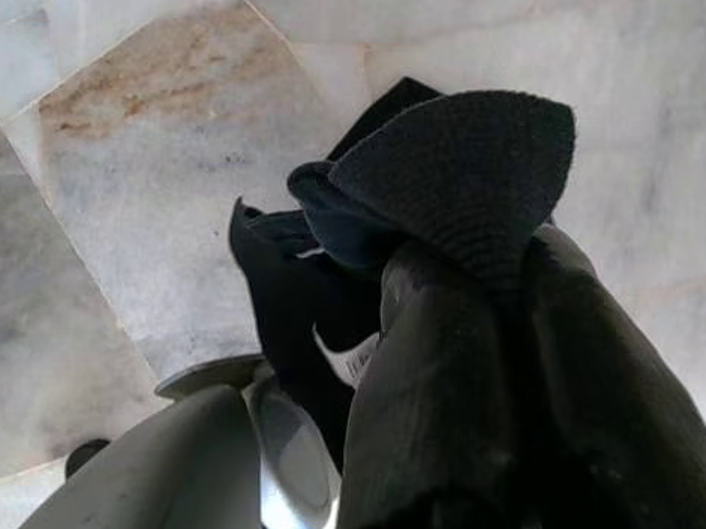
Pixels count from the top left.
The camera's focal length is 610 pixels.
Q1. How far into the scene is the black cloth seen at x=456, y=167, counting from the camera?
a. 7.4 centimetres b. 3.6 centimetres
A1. a.

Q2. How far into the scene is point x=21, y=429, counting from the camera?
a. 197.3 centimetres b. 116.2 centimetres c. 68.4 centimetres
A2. c.

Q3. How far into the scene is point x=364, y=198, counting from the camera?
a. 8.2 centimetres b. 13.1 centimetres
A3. a.

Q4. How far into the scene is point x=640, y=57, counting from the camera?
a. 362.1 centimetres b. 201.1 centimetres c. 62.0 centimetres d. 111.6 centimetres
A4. c.

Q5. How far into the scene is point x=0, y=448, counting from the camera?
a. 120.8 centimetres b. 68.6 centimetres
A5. b.

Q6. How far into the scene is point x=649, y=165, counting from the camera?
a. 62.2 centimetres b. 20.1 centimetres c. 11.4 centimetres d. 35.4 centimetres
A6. a.

